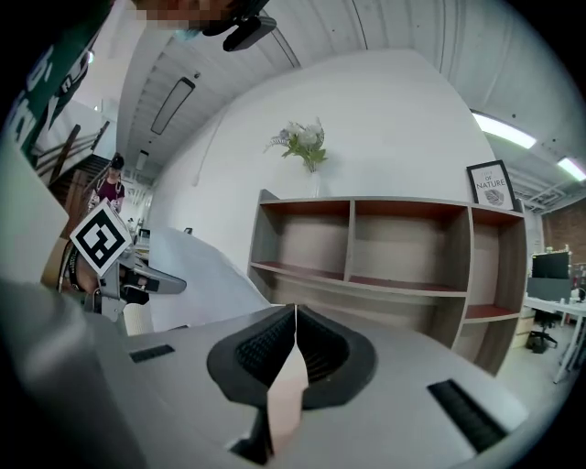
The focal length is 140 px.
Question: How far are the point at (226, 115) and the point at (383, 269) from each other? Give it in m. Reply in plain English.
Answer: In the real scene, the point at (226, 115) and the point at (383, 269) are separated by 2.155 m, point to point.

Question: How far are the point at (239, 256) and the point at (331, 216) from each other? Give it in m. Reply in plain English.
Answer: In the real scene, the point at (239, 256) and the point at (331, 216) are separated by 0.511 m, point to point.

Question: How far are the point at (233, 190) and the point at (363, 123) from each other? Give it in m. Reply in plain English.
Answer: In the real scene, the point at (233, 190) and the point at (363, 123) are separated by 0.840 m, point to point.

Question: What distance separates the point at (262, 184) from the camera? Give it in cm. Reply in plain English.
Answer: Relative to the camera, the point at (262, 184) sits at a depth of 72.1 cm.

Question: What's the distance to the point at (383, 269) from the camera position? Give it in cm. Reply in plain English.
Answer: From the viewpoint of this photo, the point at (383, 269) is 40.4 cm away.

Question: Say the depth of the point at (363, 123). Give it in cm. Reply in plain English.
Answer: Looking through the camera, the point at (363, 123) is about 51.0 cm away.

